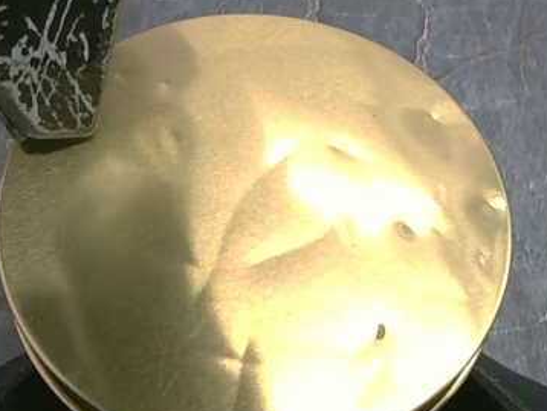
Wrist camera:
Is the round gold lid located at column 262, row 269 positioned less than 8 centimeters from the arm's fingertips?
yes

